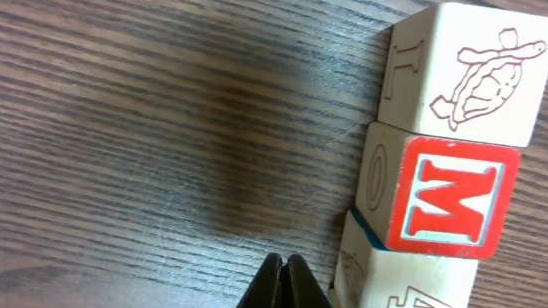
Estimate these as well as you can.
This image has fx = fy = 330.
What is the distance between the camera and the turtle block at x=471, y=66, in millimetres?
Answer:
Approximately 73 millimetres
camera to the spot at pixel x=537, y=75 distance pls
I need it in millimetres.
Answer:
Approximately 74 millimetres
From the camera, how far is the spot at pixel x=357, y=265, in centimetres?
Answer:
Approximately 9.3 centimetres
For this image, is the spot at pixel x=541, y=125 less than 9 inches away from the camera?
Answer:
Yes
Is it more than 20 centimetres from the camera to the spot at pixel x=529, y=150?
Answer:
No
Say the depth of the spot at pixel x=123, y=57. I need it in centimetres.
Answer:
Approximately 10.0 centimetres
